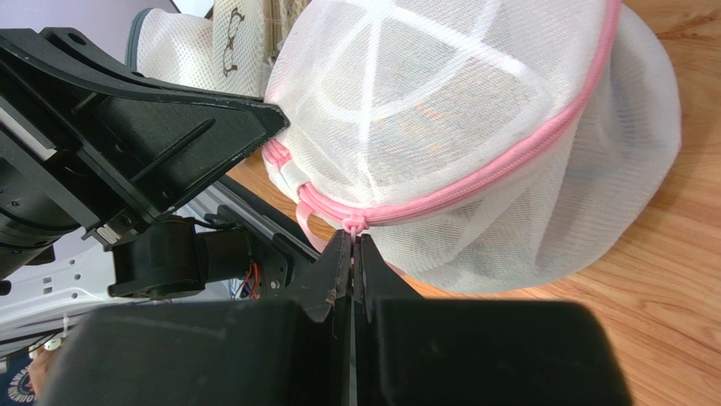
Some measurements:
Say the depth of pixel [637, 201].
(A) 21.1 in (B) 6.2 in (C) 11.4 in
B
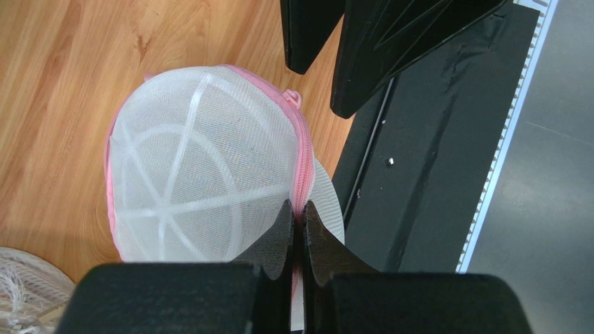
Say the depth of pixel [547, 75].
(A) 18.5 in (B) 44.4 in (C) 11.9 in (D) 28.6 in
C
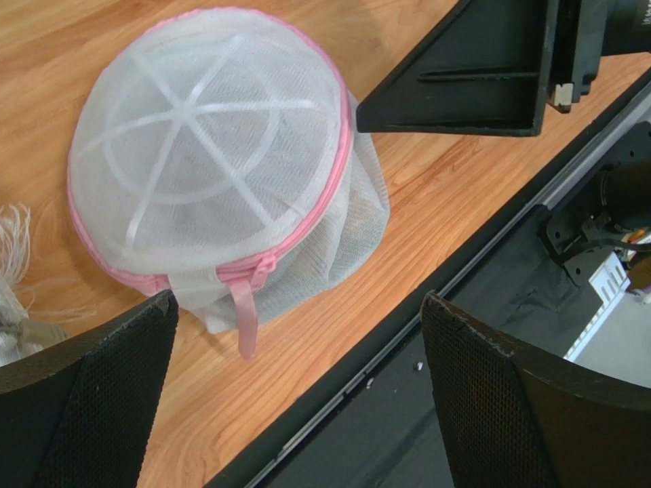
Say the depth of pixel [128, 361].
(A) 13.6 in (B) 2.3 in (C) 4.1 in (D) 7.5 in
C
